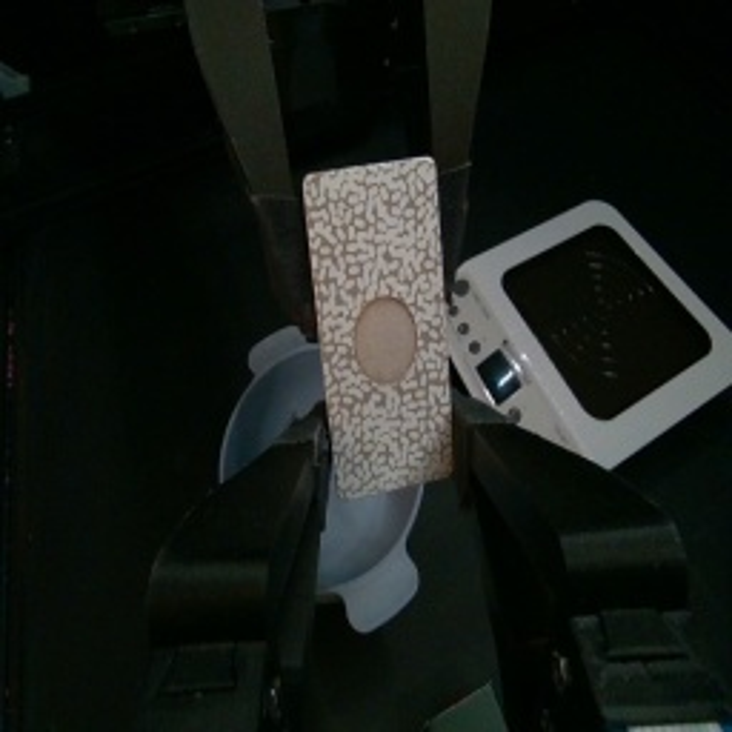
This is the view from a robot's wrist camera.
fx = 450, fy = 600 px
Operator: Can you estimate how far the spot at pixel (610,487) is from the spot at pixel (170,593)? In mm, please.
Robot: 79
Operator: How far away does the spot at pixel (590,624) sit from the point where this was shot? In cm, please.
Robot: 7.0
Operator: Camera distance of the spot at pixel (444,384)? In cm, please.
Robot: 12.9
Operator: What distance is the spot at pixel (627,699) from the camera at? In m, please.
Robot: 0.063
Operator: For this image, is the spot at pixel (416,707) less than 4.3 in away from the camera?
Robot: No
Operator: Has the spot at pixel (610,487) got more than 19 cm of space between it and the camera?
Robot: No
